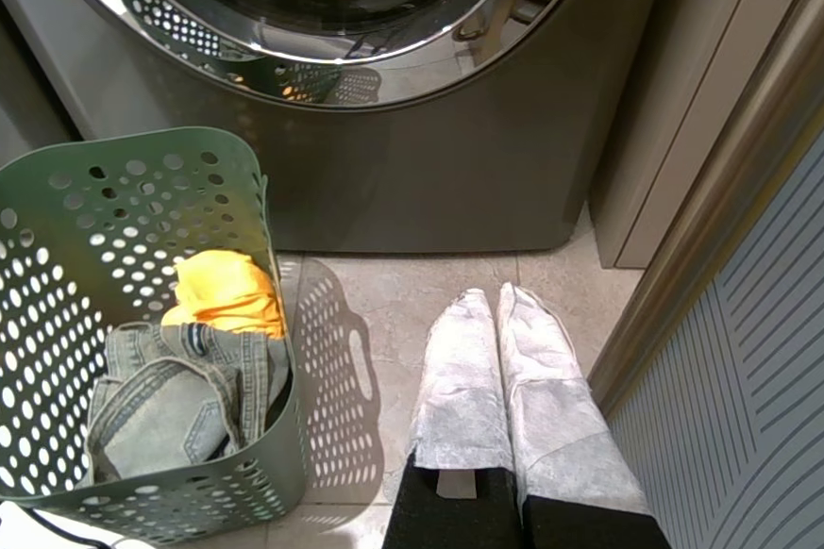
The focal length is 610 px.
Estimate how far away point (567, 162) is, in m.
0.788
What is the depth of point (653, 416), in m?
0.511
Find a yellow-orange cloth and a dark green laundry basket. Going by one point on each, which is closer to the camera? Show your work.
Yellow-orange cloth: pixel (228, 291), depth ≈ 75.2 cm
Dark green laundry basket: pixel (25, 272), depth ≈ 63.1 cm
Comparison: 63.1 < 75.2
Answer: dark green laundry basket
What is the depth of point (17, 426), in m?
0.558
